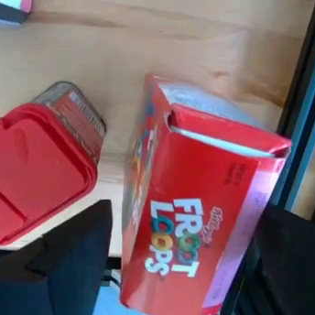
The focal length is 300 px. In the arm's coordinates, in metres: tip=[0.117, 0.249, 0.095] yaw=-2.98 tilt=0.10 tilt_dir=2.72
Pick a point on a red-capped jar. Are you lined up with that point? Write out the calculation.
Red-capped jar: pixel (13, 174)
Spot straight below the gripper: (186, 214)
Gap right in the picture ≈ -0.068 m
Gap up in the picture ≈ 0.008 m
Picture right, in the arm's axes = (cos(yaw), sin(yaw)) = (cos(-2.98), sin(-2.98)) = (-0.987, -0.161)
Picture up, in the arm's axes = (-sin(yaw), cos(yaw)) = (0.161, -0.987)
Move = gap right · picture right + gap up · picture up = -0.068 · (-0.987, -0.161) + 0.008 · (0.161, -0.987) = (0.068, 0.003) m
New position = tip + move = (0.117, 0.249) + (0.068, 0.003) = (0.185, 0.252) m
Length of the move = √(0.068² + 0.003²) = 0.068 m
Lined up (within 0.02 m)? 0.068 ≥ 0.02, so no
